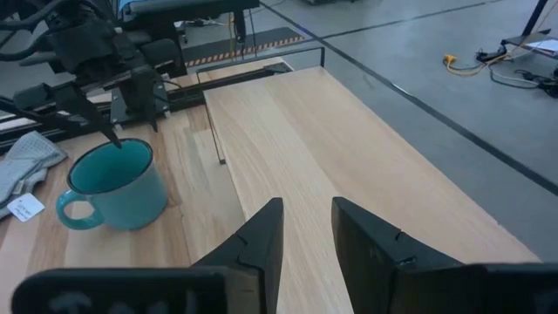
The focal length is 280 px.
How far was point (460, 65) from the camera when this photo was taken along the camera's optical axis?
2.639 meters

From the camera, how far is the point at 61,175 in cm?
51.9

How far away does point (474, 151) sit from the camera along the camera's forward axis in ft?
5.893

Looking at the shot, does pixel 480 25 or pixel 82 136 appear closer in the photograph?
pixel 82 136

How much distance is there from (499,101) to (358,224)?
2730 mm

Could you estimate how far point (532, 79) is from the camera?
92.88 inches

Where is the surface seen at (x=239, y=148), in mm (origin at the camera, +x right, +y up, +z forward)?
(-46, 11, 321)

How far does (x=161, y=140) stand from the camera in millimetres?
582

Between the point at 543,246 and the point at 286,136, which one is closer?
the point at 286,136

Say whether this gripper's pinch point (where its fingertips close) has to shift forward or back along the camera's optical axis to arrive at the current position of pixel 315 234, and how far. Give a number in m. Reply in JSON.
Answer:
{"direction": "forward", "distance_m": 0.126}

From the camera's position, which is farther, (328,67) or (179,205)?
(328,67)

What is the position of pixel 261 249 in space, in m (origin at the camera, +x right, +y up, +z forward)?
(-0.004, -0.021, 0.066)

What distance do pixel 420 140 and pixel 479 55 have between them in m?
1.537

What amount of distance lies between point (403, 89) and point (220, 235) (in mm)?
2383

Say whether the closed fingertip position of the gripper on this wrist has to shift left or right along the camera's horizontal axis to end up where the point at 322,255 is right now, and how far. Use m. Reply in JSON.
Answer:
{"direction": "right", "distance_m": 0.022}

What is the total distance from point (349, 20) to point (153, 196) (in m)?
3.924

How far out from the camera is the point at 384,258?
0.210 ft

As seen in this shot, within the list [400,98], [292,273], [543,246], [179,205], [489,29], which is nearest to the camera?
[292,273]

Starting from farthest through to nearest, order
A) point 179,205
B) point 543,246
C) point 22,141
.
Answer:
point 543,246, point 22,141, point 179,205

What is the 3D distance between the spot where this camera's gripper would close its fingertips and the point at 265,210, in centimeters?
2.5

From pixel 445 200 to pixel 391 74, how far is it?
2629 mm

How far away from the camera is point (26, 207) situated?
461 mm

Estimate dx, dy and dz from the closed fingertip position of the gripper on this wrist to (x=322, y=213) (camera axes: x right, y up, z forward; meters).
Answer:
(0.027, -0.030, 0.142)

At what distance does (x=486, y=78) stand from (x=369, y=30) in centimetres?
145.4

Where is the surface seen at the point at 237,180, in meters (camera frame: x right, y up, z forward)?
(-0.043, -0.022, 0.285)

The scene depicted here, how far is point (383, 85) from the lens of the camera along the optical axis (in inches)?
96.78

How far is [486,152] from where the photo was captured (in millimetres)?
1783
